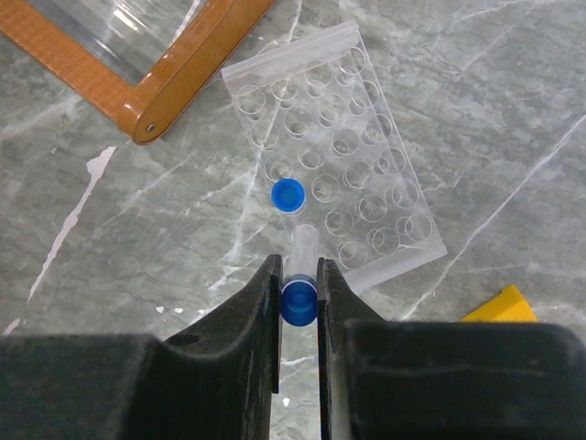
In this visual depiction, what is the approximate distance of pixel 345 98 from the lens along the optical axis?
239 millimetres

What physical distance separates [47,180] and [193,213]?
0.086m

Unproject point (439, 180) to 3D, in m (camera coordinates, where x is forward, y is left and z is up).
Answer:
(0.240, -0.091, 0.025)

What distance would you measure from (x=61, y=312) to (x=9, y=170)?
0.087m

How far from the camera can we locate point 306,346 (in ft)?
0.788

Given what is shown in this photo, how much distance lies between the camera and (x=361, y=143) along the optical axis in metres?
0.239

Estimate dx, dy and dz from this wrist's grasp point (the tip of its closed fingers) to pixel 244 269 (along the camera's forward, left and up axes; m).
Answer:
(0.090, 0.033, -0.011)

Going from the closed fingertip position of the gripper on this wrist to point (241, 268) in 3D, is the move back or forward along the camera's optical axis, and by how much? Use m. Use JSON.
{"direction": "forward", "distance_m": 0.090}

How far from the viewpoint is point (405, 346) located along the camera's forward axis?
3.3 centimetres

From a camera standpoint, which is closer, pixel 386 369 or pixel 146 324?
pixel 386 369

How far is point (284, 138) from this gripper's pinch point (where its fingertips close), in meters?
0.112

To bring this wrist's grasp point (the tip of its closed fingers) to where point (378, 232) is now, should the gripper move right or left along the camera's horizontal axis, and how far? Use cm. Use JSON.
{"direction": "right", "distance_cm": 4.8}

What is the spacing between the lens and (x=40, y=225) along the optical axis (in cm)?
23.8

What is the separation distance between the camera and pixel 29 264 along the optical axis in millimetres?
239

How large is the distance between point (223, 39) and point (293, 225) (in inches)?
4.32

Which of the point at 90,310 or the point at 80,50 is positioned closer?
the point at 80,50

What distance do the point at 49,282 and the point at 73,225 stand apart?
0.036 meters

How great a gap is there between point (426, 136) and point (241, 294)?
18.0 centimetres

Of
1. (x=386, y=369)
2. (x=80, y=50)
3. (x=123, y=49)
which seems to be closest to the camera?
(x=386, y=369)

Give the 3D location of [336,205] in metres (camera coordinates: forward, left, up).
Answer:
(0.239, -0.027, 0.009)

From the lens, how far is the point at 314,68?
9.40 inches

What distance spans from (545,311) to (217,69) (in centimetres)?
25.2

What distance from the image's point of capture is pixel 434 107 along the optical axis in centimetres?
24.0

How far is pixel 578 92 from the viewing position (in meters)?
0.240

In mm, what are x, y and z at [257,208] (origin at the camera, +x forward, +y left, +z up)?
(239, 21, 7)

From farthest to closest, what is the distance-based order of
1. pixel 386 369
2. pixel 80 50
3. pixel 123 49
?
pixel 123 49, pixel 80 50, pixel 386 369

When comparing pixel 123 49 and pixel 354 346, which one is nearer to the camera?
pixel 354 346
